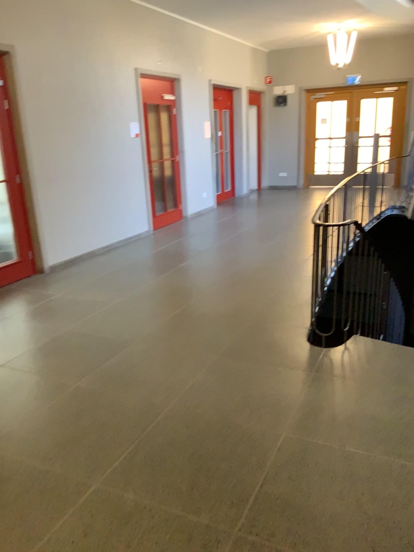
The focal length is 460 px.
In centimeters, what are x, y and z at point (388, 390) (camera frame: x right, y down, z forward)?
(109, 72, 274)

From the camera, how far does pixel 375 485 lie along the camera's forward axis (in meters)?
2.02

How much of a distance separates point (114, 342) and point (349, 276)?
1847 millimetres

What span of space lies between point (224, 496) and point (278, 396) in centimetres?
84

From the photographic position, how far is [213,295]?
14.7ft

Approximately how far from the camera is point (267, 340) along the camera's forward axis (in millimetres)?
3461

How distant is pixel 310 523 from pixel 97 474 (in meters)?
0.99

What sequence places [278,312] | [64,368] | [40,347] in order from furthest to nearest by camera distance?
1. [278,312]
2. [40,347]
3. [64,368]

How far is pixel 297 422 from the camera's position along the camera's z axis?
2.48 metres

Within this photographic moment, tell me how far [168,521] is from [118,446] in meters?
0.57

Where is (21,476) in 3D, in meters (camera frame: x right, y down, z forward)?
(-0.87, 0.97, 2.16)

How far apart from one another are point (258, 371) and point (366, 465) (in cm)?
101

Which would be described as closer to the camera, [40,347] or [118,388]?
[118,388]

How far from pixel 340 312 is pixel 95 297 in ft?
7.93

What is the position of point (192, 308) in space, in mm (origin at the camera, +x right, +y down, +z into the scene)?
(-129, 349, 4164)

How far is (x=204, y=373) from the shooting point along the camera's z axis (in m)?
3.03

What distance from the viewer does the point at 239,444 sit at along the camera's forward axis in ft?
7.64

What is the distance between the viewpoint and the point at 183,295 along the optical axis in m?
4.52

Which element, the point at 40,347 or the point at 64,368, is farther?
the point at 40,347

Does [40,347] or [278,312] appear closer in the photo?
[40,347]

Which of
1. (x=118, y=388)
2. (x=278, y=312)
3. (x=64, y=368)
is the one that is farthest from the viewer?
(x=278, y=312)

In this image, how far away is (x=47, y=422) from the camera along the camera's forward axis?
2572 mm

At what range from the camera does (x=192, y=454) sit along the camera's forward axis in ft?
7.43
